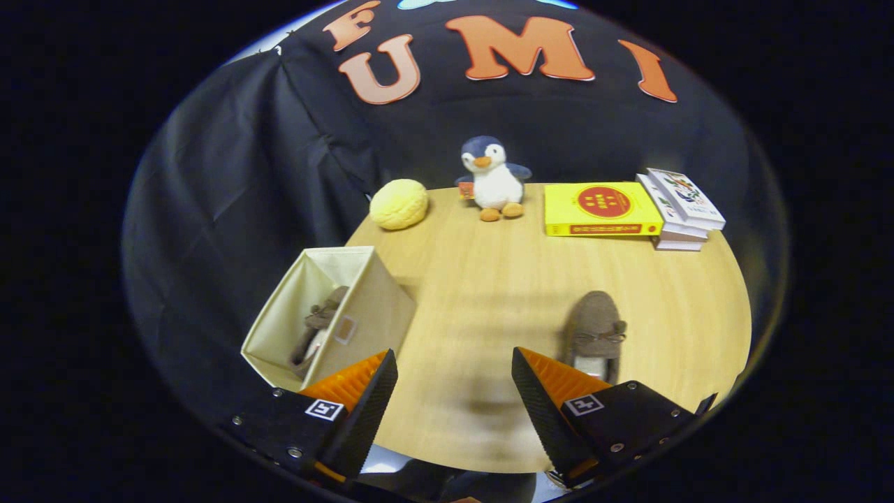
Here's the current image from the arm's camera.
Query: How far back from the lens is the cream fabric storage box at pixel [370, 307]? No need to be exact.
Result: 30cm or so.
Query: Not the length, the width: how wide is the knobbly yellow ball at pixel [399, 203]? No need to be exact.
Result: Roughly 16cm.
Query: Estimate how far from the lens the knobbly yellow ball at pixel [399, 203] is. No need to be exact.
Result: About 54cm from the camera.
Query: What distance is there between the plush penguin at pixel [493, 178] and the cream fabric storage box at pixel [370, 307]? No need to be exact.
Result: Close to 40cm.
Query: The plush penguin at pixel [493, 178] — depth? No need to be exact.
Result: Roughly 48cm.
